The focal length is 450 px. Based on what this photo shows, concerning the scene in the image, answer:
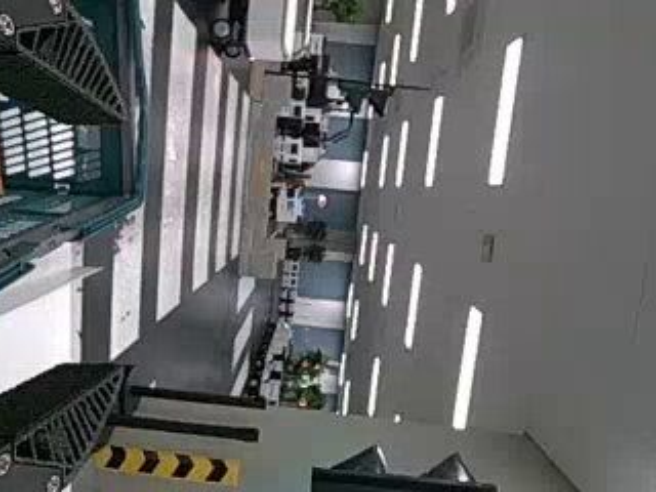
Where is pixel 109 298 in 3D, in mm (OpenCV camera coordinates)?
(-1208, 290, 2354)

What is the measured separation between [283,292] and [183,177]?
32.438 feet

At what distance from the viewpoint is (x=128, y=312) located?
102.56 inches

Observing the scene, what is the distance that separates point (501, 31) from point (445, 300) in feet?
9.322

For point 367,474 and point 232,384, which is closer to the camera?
point 367,474

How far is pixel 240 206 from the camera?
6284 mm

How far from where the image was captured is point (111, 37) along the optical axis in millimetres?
385

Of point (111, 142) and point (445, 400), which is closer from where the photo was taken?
point (111, 142)

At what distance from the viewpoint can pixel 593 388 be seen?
2576 millimetres

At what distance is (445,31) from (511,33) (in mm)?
2394

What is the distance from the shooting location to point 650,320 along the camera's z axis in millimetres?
2223

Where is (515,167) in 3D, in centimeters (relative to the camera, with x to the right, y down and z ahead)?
(154.4, -65.7, 383.4)

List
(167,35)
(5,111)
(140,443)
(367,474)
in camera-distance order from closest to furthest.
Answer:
1. (5,111)
2. (367,474)
3. (140,443)
4. (167,35)

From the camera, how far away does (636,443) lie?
2.236 metres

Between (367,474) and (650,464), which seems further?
(650,464)

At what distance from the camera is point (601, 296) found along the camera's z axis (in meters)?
2.584

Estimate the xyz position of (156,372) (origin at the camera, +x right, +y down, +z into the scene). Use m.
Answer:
(-1.304, 0.961, 3.274)

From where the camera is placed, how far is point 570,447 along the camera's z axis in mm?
2702

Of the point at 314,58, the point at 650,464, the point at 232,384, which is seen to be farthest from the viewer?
the point at 314,58

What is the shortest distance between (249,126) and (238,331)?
3.332 metres

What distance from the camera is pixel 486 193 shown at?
4364mm

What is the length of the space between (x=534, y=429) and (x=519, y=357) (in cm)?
51.2

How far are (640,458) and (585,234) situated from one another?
3.983 ft
